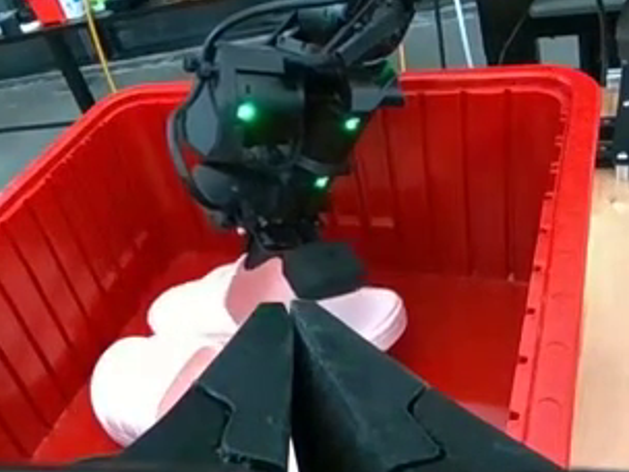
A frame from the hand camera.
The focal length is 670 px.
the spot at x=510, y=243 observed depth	62 cm
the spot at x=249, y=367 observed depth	8 cm
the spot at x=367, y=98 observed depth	49 cm
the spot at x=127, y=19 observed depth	230 cm
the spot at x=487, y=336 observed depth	60 cm
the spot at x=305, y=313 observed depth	10 cm
